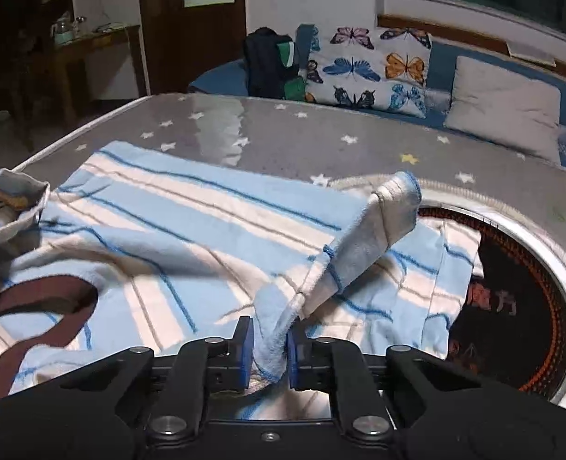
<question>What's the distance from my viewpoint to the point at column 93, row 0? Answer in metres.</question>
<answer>around 2.084 metres</answer>
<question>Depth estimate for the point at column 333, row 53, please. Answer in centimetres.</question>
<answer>around 157.7 centimetres</answer>
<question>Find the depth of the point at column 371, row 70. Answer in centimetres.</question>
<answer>around 152.9 centimetres</answer>
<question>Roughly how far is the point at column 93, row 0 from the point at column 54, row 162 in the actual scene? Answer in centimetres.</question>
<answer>around 272.2 centimetres</answer>
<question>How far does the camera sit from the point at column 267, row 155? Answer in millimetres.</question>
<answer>around 415 millimetres</answer>
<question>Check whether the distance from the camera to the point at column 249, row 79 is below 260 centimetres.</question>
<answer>yep</answer>
